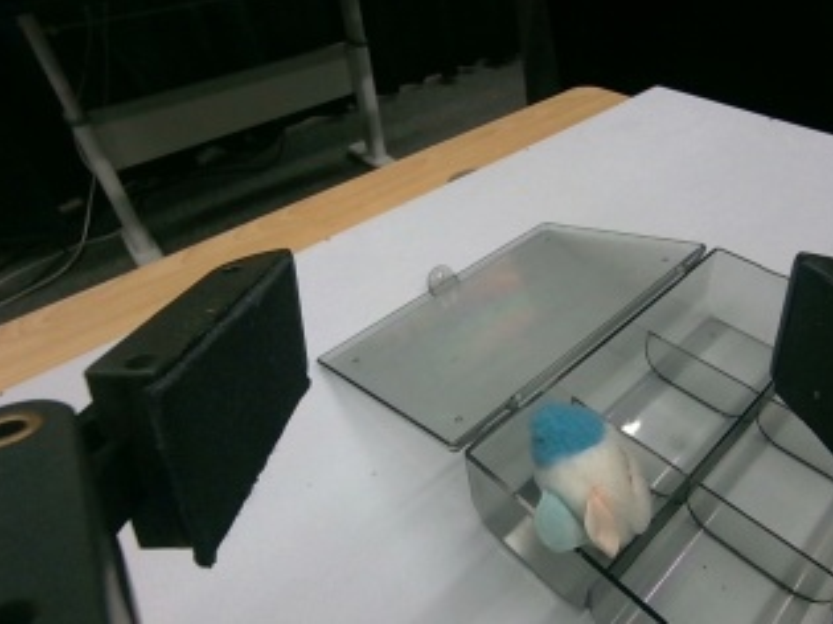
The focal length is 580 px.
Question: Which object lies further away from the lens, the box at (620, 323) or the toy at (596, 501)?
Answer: It's the box.

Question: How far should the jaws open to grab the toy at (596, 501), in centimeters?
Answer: The toy at (596, 501): about 3.8 cm.

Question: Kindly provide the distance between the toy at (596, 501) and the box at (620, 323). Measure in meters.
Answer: I'd say 0.101 m.

